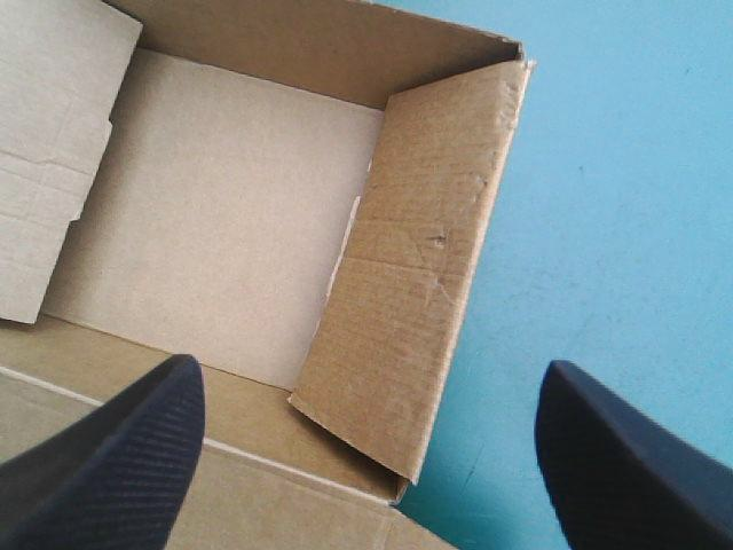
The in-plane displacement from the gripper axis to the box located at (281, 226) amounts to 53 mm to the left and 36 mm down.
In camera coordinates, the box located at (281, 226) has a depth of 345 mm.
